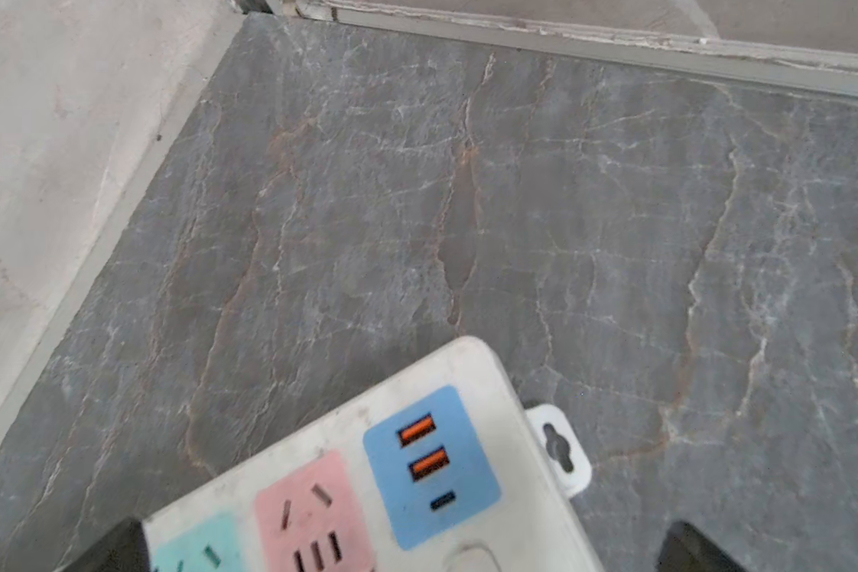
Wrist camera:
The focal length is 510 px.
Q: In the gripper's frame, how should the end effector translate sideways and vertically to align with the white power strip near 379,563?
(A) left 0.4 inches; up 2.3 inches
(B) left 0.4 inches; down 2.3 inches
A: B
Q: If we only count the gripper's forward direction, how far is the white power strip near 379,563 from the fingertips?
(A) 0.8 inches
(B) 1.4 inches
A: B
